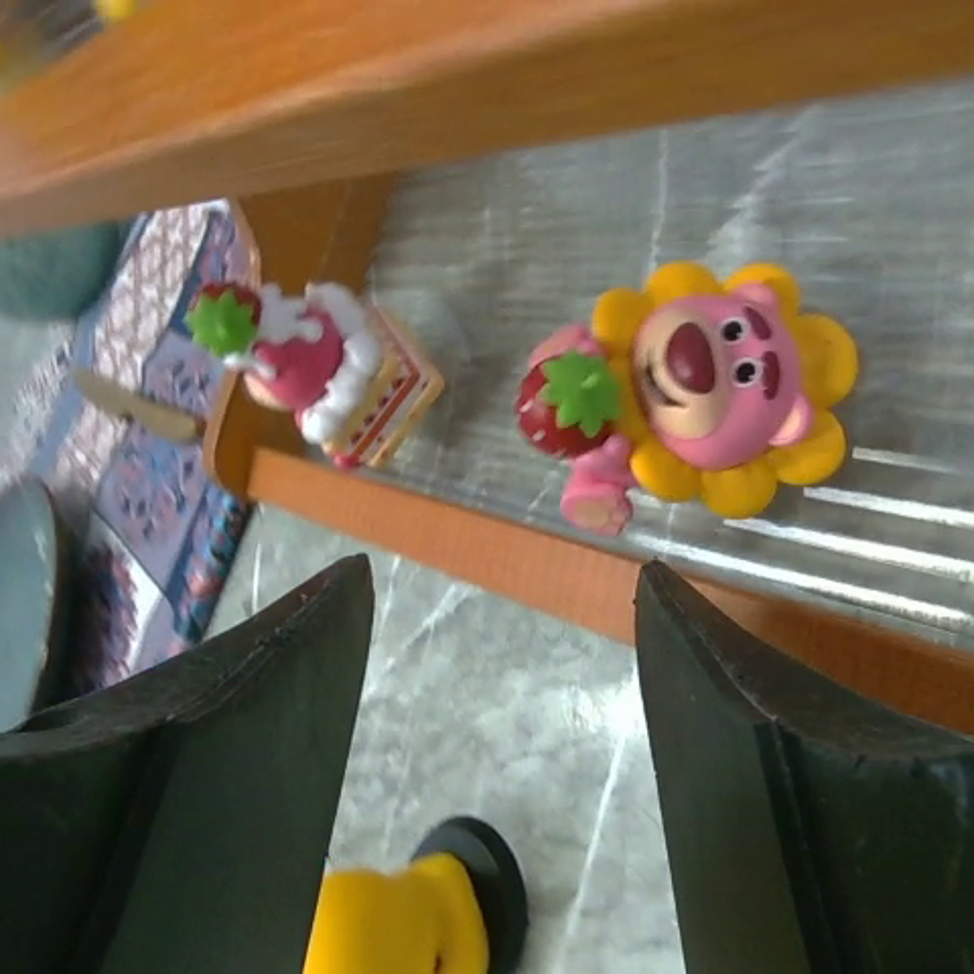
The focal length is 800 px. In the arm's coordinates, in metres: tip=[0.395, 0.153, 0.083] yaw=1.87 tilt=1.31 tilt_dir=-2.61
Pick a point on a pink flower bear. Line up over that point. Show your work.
Pink flower bear: pixel (725, 386)
Spot straight below the gripper: (699, 631)
Offset right in the image ≈ 0.037 m
Offset up in the image ≈ 0.038 m
Image right, in the arm's axes = (cos(yaw), sin(yaw)) = (cos(1.87), sin(1.87)) = (-0.295, 0.956)
Image up, in the arm's axes = (-sin(yaw), cos(yaw)) = (-0.956, -0.295)
Move = offset right · image right + offset up · image up = 0.037 · (-0.295, 0.956) + 0.038 · (-0.956, -0.295) = (-0.047, 0.024) m
New position = tip + move = (0.395, 0.153) + (-0.047, 0.024) = (0.348, 0.177) m
Length of the move = √((-0.047)² + 0.024²) = 0.053 m
Already lined up (within 0.02 m)? 0.053 ≥ 0.02, so no
